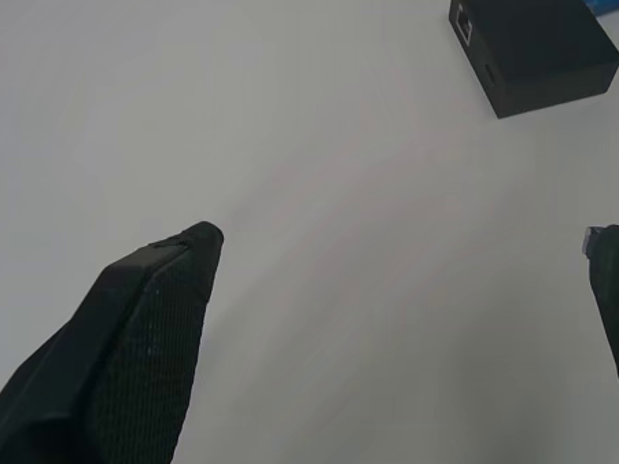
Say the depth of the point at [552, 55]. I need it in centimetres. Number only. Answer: 17.2
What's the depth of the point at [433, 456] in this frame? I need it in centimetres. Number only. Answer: 11.8
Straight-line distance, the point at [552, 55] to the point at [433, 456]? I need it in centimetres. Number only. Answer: 13.3
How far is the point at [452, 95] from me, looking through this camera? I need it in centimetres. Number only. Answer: 18.9
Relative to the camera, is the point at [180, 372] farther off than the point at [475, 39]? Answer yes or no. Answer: no
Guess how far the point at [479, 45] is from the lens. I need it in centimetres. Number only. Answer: 18.4
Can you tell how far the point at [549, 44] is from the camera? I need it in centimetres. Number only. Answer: 17.4
